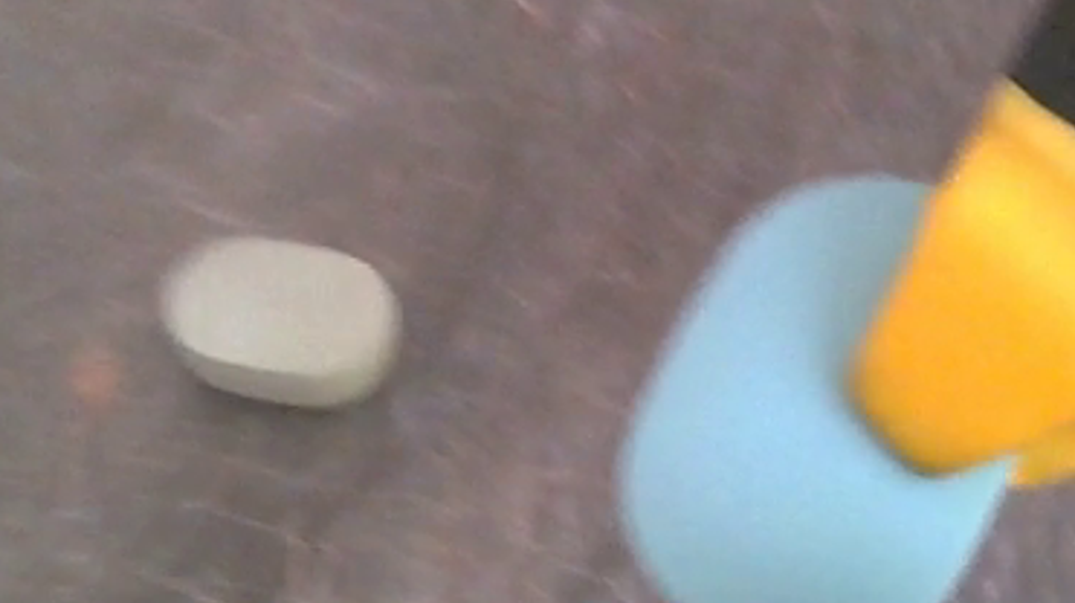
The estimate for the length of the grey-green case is 6 cm.
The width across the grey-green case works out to 4 cm.
